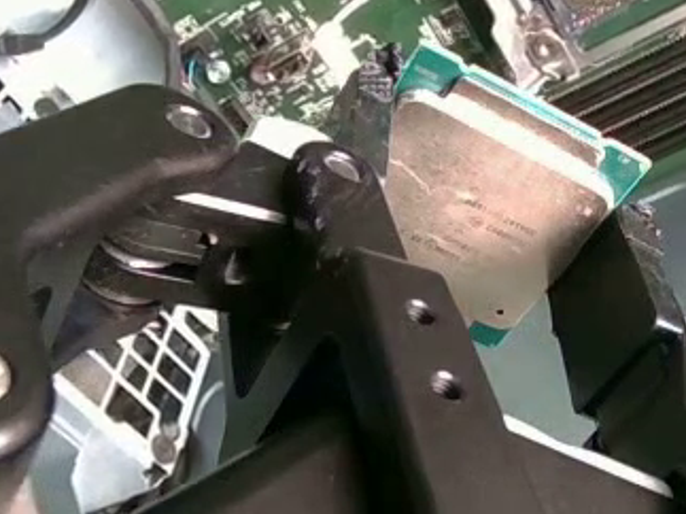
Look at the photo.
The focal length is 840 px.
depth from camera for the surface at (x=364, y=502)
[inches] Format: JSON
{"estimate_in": 2.9}

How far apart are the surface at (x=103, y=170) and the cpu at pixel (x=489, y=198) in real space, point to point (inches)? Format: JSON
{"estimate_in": 2.8}

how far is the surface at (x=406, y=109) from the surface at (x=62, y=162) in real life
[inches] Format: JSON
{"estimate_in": 2.4}

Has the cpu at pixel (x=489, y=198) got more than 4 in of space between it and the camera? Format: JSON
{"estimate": true}

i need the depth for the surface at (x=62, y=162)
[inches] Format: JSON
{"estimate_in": 3.7}

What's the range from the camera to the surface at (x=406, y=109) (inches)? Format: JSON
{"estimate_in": 5.4}

